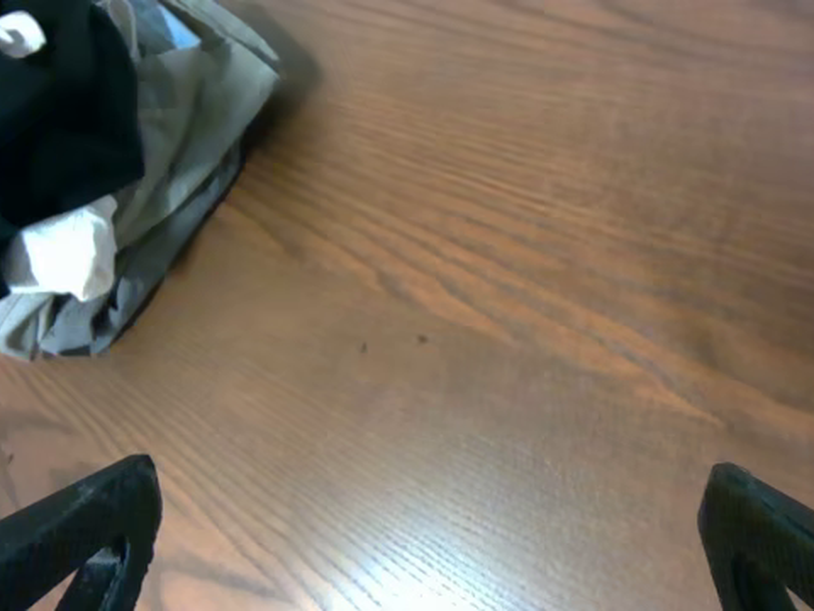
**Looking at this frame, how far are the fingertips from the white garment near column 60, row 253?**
Around 34.8 cm, I'd say.

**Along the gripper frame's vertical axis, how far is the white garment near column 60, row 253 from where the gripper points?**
Move 4.3 cm down.

